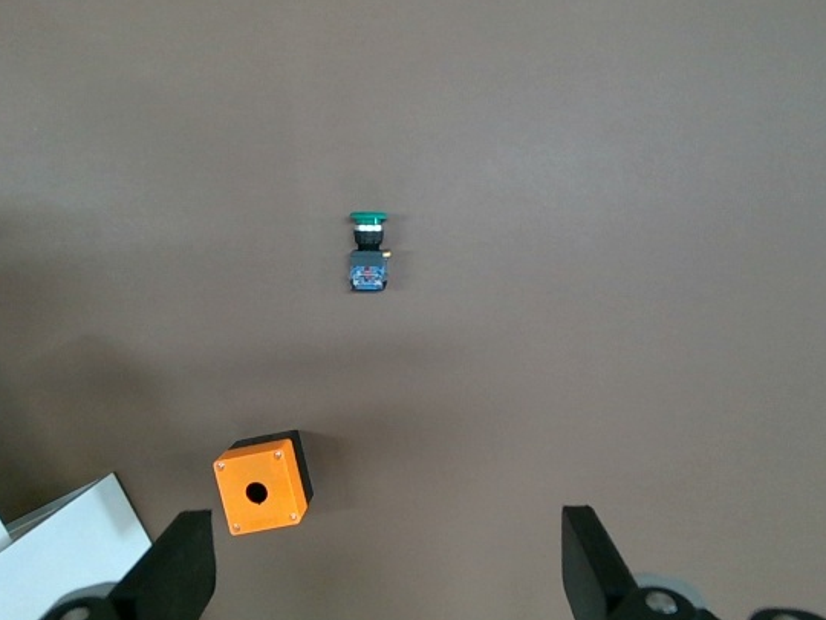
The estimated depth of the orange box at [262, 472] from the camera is 585 mm.
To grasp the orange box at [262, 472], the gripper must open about 89 mm.
